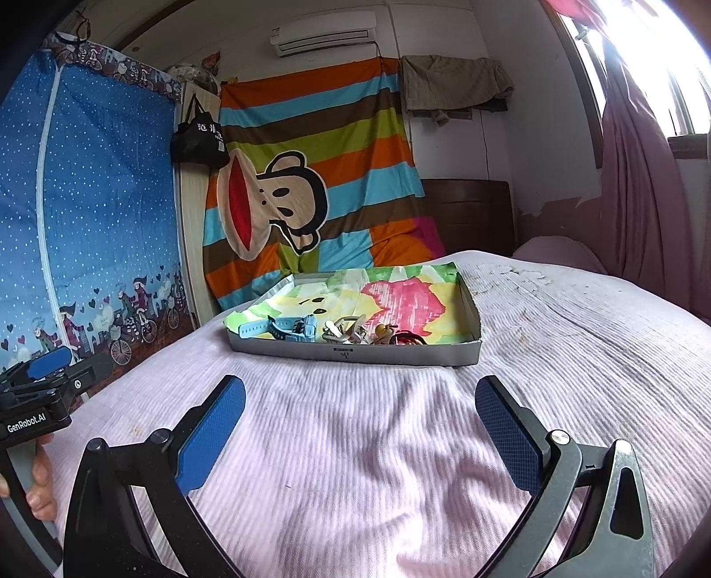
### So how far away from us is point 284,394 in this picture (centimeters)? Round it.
27

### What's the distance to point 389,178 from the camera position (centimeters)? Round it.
148

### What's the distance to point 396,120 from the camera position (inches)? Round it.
58

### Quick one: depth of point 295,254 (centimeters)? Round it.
141

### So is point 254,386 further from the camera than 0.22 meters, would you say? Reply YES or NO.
YES.

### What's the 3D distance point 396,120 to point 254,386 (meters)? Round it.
1.77

